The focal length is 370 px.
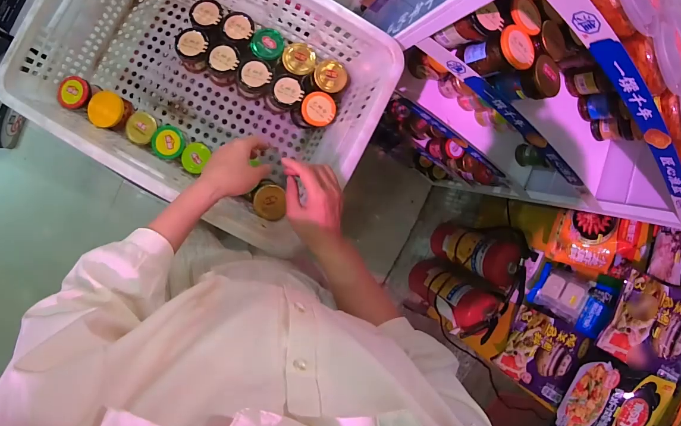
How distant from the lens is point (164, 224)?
0.362 metres

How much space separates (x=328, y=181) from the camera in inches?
18.80

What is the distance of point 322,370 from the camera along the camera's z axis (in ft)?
0.846

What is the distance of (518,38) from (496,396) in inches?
51.21

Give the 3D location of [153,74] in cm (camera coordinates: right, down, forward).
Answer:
(-40.0, -30.1, 67.8)

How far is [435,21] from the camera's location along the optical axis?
1.496 feet

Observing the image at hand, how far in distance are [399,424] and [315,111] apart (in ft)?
1.885

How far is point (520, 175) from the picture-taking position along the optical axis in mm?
983

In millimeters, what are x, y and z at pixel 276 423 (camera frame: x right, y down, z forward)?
(-28, 115, 174)

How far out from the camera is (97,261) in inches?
11.91

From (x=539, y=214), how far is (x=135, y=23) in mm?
1256

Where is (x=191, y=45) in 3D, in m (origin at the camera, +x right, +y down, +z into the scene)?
(-0.260, -0.302, 0.569)

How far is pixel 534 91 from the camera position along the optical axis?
50.3 cm

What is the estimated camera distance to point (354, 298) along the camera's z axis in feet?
1.550

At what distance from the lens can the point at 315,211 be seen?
468mm

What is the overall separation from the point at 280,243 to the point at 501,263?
691mm

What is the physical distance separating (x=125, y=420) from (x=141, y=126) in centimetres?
60.9

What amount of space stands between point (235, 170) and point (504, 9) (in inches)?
17.62
